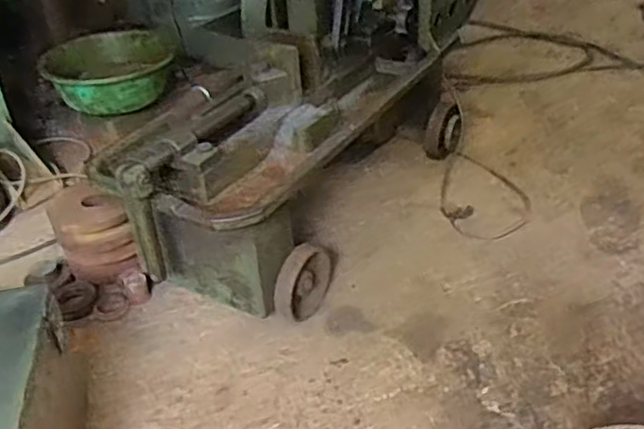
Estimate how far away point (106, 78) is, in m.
1.583
